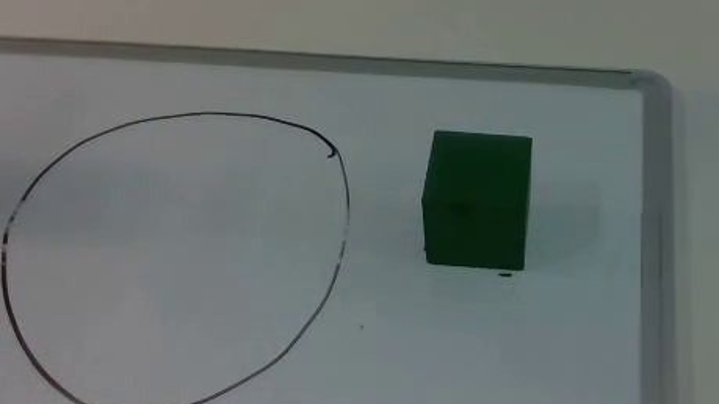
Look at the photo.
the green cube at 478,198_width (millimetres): 51
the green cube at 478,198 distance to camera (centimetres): 45.3
